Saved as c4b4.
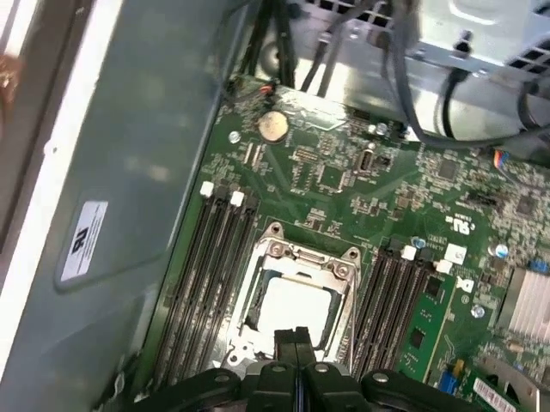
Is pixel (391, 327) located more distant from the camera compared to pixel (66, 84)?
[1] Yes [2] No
1
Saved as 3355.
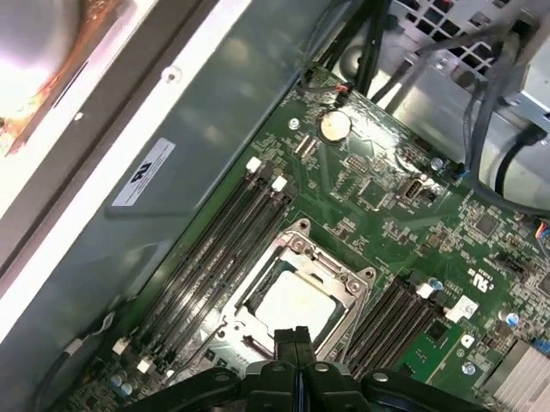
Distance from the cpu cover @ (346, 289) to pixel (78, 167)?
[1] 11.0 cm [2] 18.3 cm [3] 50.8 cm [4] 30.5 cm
2
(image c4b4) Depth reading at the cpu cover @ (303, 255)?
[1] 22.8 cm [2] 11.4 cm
1
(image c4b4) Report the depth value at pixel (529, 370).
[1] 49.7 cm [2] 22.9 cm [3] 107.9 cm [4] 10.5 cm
2
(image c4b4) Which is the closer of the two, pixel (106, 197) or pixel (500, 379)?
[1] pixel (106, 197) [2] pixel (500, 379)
1
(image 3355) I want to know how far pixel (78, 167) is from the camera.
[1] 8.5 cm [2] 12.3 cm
1
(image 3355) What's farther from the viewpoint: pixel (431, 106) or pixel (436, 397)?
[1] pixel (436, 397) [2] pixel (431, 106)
2
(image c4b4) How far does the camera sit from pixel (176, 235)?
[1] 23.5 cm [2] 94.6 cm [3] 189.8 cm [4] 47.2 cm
1
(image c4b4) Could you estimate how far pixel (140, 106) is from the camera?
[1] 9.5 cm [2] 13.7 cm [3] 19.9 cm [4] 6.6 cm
2
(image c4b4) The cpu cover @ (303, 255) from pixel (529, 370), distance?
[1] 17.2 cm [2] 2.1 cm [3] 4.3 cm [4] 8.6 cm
1
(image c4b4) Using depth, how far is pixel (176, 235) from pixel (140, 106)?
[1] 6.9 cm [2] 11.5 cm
2
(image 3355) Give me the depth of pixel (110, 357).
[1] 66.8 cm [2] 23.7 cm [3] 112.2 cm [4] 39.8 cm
2
